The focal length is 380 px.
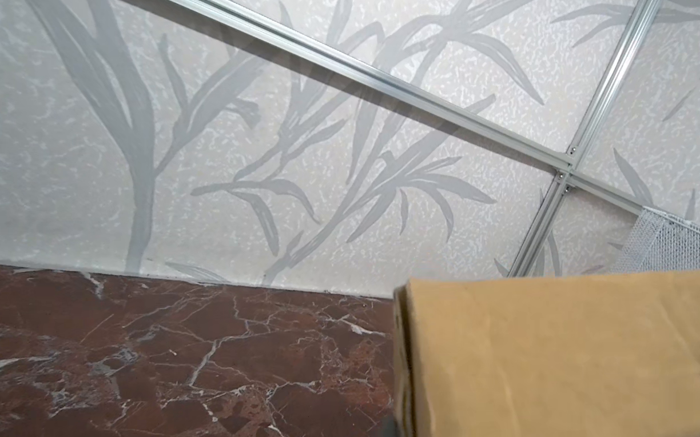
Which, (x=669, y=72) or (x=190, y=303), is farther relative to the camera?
(x=669, y=72)

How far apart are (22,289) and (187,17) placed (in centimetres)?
38.5

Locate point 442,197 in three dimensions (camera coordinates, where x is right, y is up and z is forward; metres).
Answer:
(0.204, 0.042, 0.809)

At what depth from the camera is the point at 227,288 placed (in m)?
0.69

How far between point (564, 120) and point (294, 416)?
2.574 feet

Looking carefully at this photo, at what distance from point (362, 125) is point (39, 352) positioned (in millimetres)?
507

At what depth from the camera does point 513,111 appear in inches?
30.41

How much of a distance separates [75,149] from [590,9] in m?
0.93

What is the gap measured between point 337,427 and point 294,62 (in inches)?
19.49

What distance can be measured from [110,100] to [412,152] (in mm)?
467

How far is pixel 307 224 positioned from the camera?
742mm

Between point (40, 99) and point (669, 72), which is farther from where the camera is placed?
point (669, 72)

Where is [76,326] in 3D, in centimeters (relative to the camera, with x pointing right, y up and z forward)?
(-32.1, -12.3, 53.3)

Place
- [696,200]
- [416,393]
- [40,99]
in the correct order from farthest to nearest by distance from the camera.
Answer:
[696,200] → [40,99] → [416,393]

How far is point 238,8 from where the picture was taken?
549 mm

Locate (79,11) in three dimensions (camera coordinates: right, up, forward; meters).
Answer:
(-0.320, 0.236, 0.539)

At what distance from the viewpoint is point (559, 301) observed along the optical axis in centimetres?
8.1

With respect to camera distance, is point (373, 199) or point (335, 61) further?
point (373, 199)

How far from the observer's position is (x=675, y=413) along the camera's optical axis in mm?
66

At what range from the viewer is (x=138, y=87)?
58.8cm

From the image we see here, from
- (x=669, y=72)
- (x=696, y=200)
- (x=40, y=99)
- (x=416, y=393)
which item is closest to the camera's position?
(x=416, y=393)

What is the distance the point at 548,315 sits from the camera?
0.259 feet

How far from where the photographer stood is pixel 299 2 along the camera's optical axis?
1.948ft
